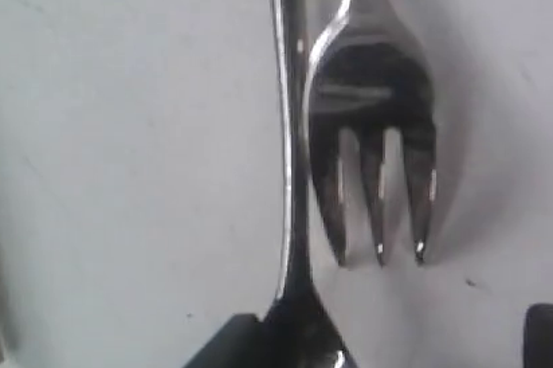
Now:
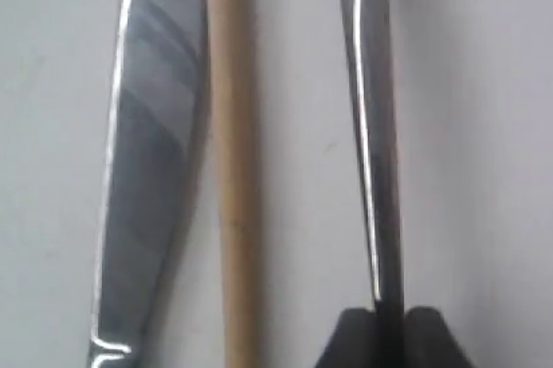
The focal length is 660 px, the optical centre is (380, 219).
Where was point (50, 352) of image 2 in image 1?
out of view
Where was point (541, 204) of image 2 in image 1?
out of view
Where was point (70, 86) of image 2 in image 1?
out of view
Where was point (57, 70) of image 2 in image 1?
out of view
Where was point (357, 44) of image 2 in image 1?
out of view
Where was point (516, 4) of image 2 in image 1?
out of view
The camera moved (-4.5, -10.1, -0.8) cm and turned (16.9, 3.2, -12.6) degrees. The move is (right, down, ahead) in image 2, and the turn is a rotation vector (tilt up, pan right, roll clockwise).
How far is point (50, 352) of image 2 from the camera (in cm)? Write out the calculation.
Same point in image 1: out of view, so can't triangulate
Depth by eye ≈ 14.8 cm
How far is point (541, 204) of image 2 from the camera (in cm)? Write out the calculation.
Same point in image 1: out of view, so can't triangulate
Depth by eye ≈ 14.4 cm
